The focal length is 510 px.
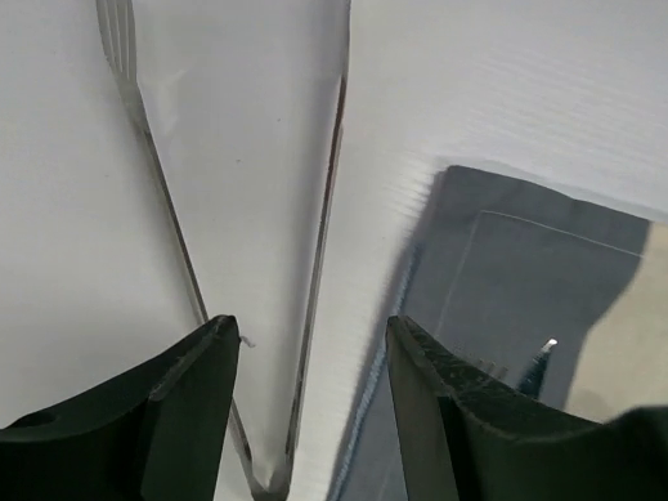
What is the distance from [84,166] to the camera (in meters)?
0.25

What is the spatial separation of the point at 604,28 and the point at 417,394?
0.836 ft

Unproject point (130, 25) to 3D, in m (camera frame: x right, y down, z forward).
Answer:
(-0.103, -0.114, 0.257)

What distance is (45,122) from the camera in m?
0.25

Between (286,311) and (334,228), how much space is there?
4.8 centimetres

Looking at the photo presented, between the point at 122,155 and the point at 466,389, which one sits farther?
the point at 122,155

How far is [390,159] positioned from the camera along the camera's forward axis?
0.846 ft

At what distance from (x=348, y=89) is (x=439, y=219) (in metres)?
0.08

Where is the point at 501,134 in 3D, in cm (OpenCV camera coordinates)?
(8.6, -6.0, 26.2)

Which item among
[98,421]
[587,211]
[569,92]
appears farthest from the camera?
[569,92]

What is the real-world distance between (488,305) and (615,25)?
0.16m

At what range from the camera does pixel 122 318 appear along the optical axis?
0.813 ft

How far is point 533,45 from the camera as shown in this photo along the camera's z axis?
0.871ft

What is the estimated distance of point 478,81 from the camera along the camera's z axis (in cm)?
26.3

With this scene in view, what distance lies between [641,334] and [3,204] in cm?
32.9

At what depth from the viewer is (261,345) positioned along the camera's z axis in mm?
249

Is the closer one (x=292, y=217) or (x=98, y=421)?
(x=98, y=421)

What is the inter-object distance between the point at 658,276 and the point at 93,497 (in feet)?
0.86

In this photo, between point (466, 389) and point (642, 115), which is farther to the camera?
point (642, 115)

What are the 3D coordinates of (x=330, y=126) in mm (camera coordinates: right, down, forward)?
(-2, -63, 258)

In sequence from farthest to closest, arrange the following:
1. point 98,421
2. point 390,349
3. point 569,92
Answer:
point 569,92
point 390,349
point 98,421

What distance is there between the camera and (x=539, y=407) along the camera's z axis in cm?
7.8

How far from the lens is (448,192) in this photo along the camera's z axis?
0.25 meters
